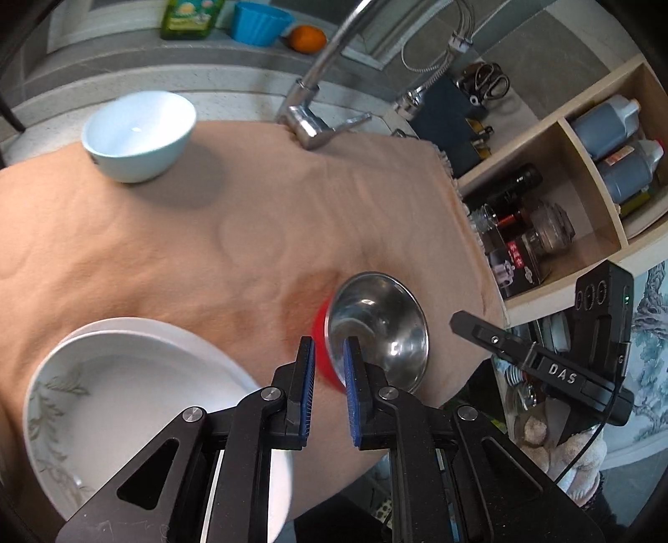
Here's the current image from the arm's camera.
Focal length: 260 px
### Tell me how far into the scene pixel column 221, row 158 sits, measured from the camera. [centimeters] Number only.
24

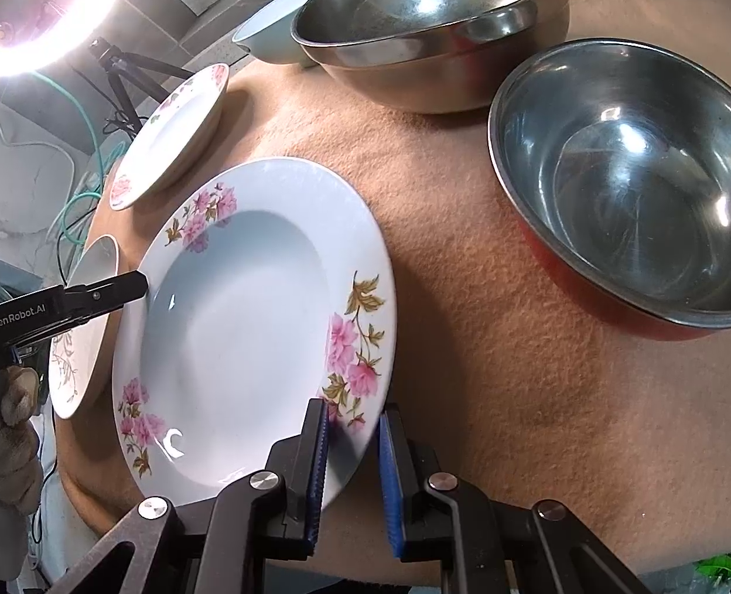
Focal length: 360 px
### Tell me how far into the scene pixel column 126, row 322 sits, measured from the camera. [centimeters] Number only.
20

